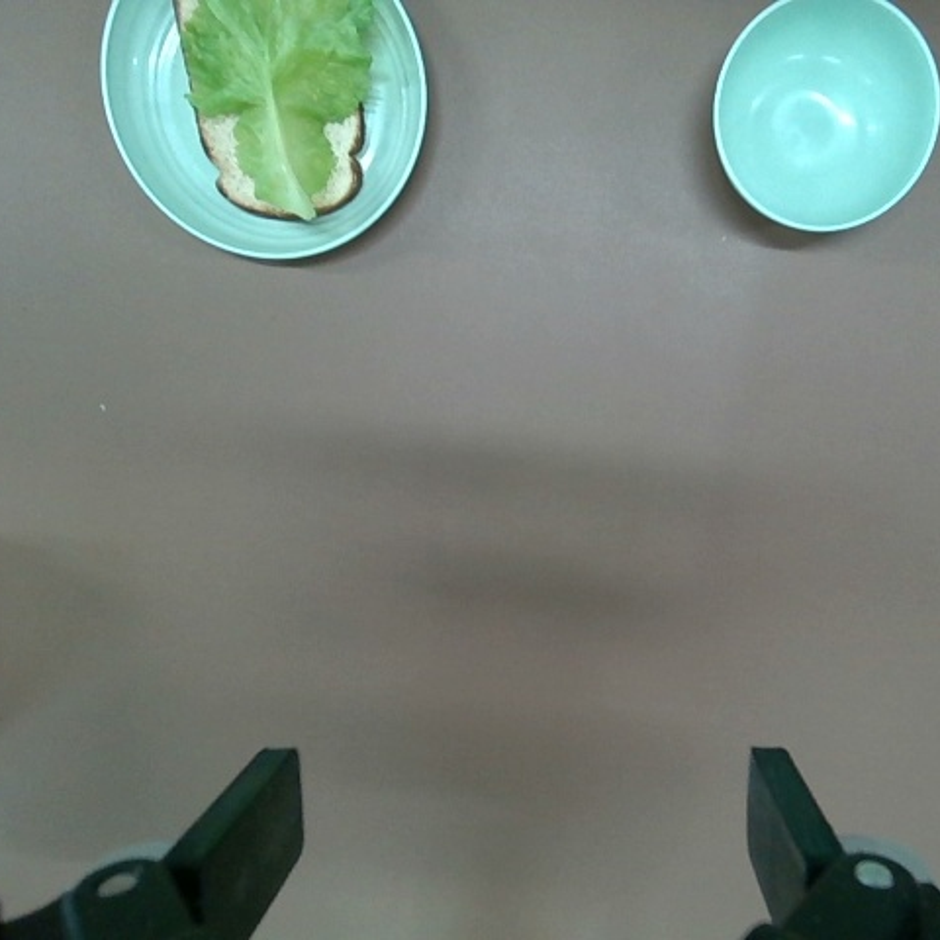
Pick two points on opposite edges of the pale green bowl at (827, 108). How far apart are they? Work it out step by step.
True size ≈ 13.2 cm
Edges: (713, 115), (939, 115)
Size in pixels = 939 - 713 = 226 px
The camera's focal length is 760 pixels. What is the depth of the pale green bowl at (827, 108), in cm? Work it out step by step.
Distance = focal length * true size / size in pixels = 760 * 13.2 / 226 = 44.4 cm
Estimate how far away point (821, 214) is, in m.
0.473
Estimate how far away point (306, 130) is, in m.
0.460
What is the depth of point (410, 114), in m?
0.474
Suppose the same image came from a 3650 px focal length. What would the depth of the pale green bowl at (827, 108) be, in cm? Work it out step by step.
Distance = focal length * true size / size in pixels = 3650 * 13.2 / 226 = 213.2 cm
